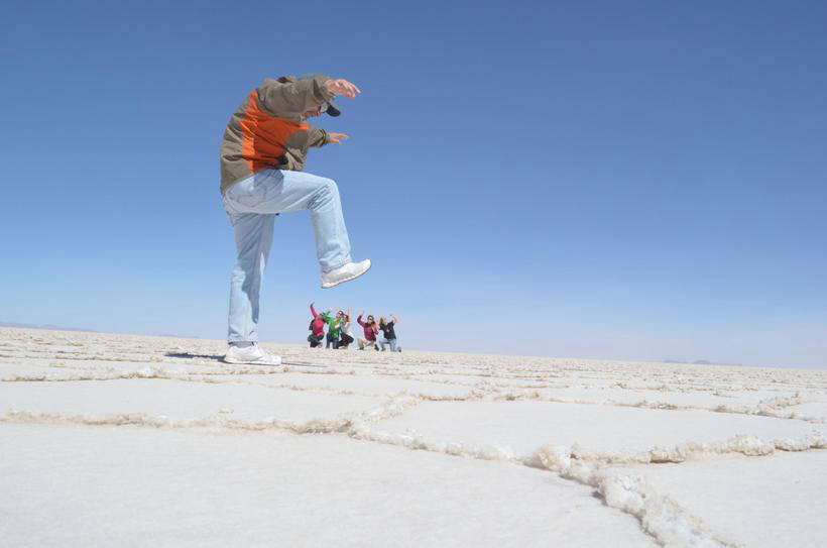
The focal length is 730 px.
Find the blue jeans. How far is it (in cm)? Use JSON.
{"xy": [258, 234], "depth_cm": 400.9}
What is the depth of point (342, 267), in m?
3.62
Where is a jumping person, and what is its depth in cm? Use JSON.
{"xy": [279, 191], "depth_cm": 366.1}
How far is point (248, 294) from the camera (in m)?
3.98
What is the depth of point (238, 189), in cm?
366.1
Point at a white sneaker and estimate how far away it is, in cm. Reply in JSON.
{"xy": [250, 355], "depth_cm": 378.4}
